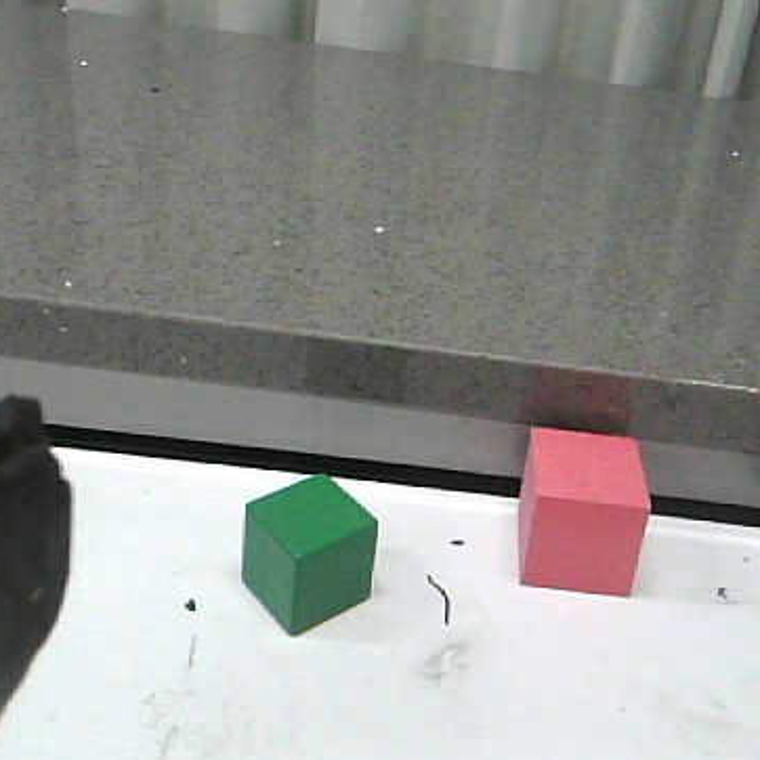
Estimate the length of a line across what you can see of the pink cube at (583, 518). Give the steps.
Real size ≈ 8.0 cm
Edge pixels: (575, 588), (593, 436)
Size in pixels = √((593 − 575)² + (588 − 436)²) = 153 px
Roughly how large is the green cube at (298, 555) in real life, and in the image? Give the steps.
Real size ≈ 7.2 cm
Edge pixels: (247, 582), (372, 518)
Size in pixels = √((372 − 247)² + (582 − 518)²) = 140 px
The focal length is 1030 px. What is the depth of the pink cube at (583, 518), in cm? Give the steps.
Depth = focal length × real size / size in pixels = 1030 × 8.0 / 153 = 53.9 cm
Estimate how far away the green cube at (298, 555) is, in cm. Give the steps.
Depth = focal length × real size / size in pixels = 1030 × 7.2 / 140 = 53.0 cm
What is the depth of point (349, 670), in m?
0.484
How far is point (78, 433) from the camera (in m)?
0.614
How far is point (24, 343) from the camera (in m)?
0.583
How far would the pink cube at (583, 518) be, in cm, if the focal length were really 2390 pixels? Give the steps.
Depth = focal length × real size / size in pixels = 2390 × 8.0 / 153 = 125.0 cm
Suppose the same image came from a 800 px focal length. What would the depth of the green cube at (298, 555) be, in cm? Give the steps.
Depth = focal length × real size / size in pixels = 800 × 7.2 / 140 = 41.1 cm
